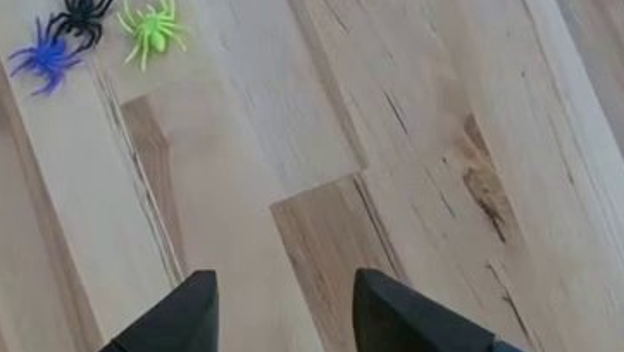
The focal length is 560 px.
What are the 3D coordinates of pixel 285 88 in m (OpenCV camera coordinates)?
(-0.012, -0.036, 0.234)

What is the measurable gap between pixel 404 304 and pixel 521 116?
0.161 meters

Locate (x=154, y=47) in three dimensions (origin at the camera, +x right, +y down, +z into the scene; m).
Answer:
(-0.067, -0.055, 0.235)

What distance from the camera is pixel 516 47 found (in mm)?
232

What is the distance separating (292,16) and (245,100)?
3.9 cm

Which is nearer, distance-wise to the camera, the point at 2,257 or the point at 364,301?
the point at 364,301

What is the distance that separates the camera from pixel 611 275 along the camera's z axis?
228 millimetres

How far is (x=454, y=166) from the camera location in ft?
0.758

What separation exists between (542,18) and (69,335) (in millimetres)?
234

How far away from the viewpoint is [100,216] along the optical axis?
234 mm

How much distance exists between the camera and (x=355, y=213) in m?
0.231

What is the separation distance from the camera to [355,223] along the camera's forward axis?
9.09 inches

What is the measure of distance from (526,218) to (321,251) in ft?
0.263

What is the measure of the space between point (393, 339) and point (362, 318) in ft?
0.050

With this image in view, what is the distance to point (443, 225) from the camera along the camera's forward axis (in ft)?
0.755

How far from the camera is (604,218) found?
0.751 feet

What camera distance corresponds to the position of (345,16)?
0.768 feet

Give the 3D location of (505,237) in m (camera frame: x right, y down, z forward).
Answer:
(0.075, 0.024, 0.230)

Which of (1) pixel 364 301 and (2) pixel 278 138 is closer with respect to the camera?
(1) pixel 364 301

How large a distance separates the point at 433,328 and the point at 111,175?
0.186 m

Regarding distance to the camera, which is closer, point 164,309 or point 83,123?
point 164,309
